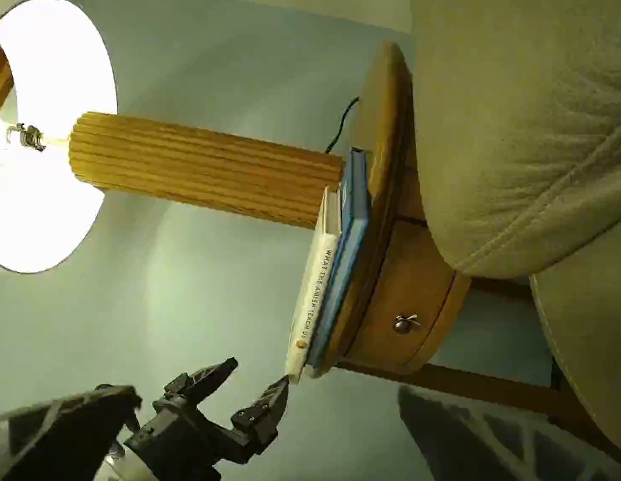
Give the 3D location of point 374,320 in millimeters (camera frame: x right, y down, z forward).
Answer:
(72, 85, 454)

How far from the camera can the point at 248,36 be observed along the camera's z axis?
1.243 meters

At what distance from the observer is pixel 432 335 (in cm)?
46.1

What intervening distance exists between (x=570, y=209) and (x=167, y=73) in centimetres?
121.9

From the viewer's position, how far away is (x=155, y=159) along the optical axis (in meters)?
0.596

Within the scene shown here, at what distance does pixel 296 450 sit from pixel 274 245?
18.49 inches

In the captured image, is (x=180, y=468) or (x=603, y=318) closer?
(x=603, y=318)

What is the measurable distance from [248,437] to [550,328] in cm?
27.3

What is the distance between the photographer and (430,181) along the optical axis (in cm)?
23.1

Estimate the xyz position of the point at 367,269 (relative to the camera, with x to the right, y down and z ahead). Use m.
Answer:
(0.058, 0.026, 0.411)

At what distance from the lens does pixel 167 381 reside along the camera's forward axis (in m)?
0.844

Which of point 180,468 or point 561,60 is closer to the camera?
point 561,60

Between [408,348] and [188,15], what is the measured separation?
1241mm

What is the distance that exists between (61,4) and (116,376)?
722 mm

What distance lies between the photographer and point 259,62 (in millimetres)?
1207

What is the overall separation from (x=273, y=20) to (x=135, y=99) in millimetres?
500

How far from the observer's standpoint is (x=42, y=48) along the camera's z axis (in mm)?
717

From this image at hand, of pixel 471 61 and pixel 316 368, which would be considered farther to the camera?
pixel 316 368

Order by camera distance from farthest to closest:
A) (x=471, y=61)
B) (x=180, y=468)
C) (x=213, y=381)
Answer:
(x=213, y=381), (x=180, y=468), (x=471, y=61)

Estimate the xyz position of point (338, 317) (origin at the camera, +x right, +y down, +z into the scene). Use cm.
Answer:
(3.0, 7.6, 41.6)

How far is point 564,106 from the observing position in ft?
0.418

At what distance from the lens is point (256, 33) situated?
4.106 ft

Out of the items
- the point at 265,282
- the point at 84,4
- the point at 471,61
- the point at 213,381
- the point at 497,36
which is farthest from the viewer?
the point at 84,4
